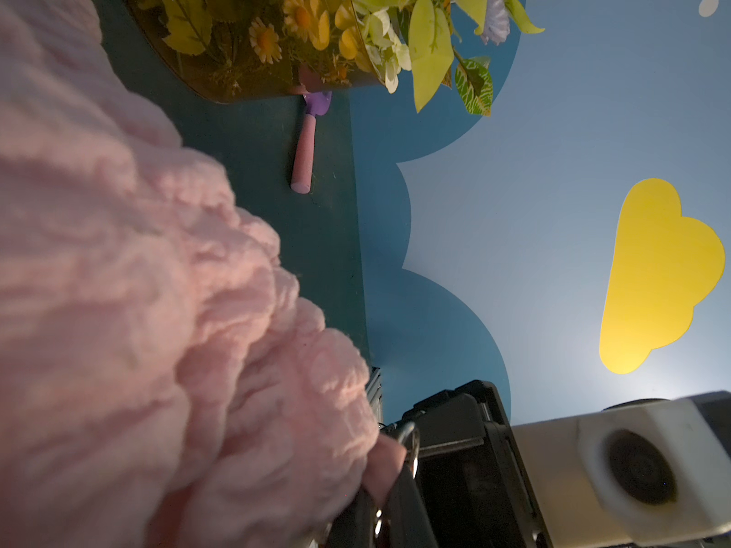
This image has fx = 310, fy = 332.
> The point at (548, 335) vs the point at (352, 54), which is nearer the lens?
The point at (352, 54).
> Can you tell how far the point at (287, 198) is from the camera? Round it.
0.41 m.
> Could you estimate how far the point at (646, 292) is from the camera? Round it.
0.53 m.
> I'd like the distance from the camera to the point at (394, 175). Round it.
0.63 m.
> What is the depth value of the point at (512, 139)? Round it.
0.56 m.
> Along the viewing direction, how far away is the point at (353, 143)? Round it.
0.64 m.
